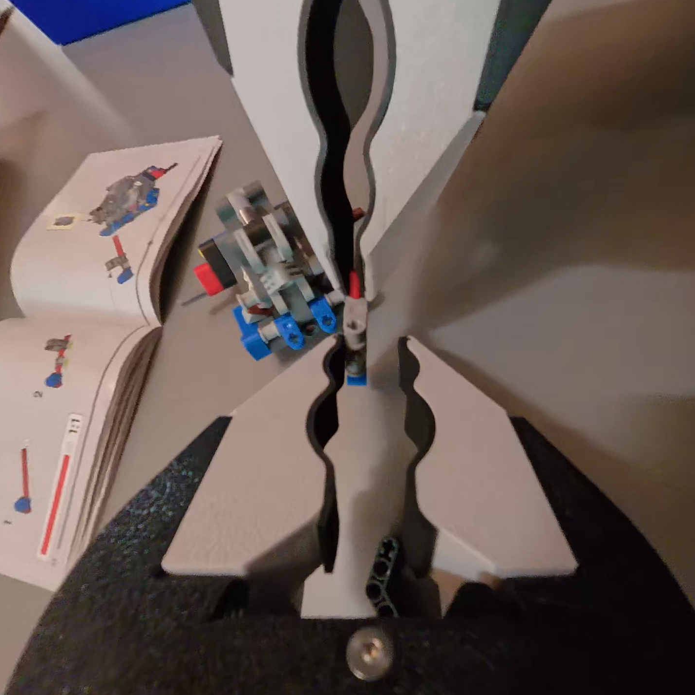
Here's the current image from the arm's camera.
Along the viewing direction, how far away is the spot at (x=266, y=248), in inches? Around 6.2 inches
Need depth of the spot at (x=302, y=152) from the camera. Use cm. Around 10.8 centimetres
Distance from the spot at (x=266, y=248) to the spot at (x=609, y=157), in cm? Around 15.8 centimetres
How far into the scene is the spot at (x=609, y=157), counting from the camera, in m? Around 0.178 metres
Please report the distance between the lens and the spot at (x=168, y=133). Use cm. Around 28.9 centimetres
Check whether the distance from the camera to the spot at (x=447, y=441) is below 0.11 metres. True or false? True
